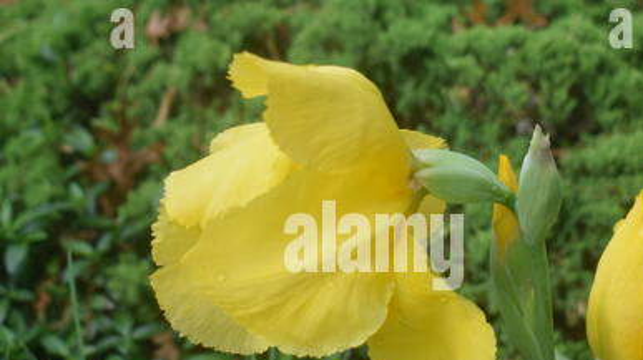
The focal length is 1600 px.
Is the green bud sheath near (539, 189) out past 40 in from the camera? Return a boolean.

False

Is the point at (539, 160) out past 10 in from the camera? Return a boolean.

True

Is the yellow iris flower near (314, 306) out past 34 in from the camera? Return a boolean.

False

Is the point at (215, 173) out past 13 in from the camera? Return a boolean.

True

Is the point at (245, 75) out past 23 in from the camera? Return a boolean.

False

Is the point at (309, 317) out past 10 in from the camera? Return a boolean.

True

